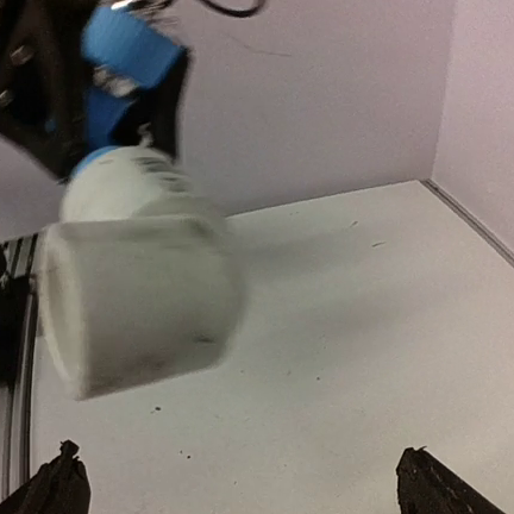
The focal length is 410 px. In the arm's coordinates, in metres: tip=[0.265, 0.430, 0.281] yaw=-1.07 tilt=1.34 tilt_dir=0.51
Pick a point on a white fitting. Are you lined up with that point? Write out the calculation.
White fitting: pixel (142, 288)
Going straight down, the gripper lands: below the picture
Error right in the picture: about -0.015 m
Error up in the picture: about 0.012 m
Picture right, in the arm's axes = (cos(yaw), sin(yaw)) = (cos(-1.07), sin(-1.07)) = (0.480, -0.877)
Picture up, in the arm's axes = (-sin(yaw), cos(yaw)) = (0.877, 0.480)
Move = error right * picture right + error up * picture up = -0.015 * (0.480, -0.877) + 0.012 * (0.877, 0.480) = (0.003, 0.019) m
Goal = tip + move = (0.265, 0.430) + (0.003, 0.019) = (0.268, 0.449) m
Distance to move = sqrt(0.003^2 + 0.019^2) = 0.019 m
Lined up (within 0.02 m)? 0.019 < 0.02, so yes
